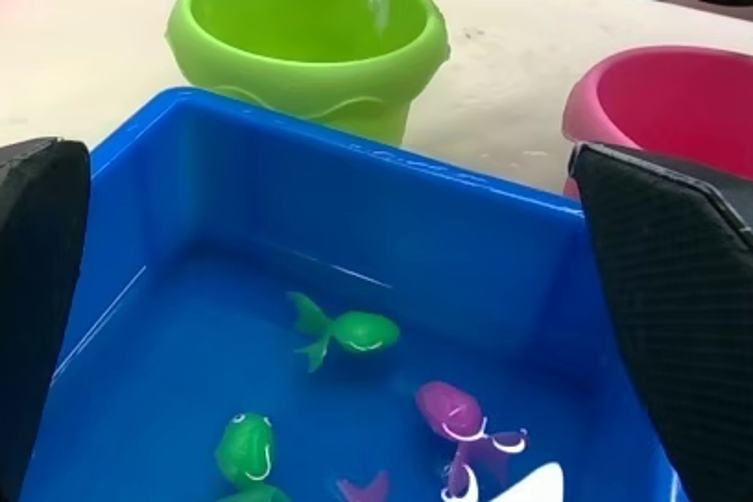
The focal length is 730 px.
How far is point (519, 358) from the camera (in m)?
0.258
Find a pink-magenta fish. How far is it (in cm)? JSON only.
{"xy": [454, 416], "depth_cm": 23.8}
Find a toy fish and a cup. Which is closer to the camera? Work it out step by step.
Toy fish: at (364, 333), depth ≈ 26.2 cm
Cup: at (275, 32), depth ≈ 35.7 cm
Depths: 26.2 < 35.7
Closer to the camera: toy fish
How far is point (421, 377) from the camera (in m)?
0.257
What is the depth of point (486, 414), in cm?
24.5
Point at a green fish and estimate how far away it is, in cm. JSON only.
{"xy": [246, 443], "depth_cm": 22.7}
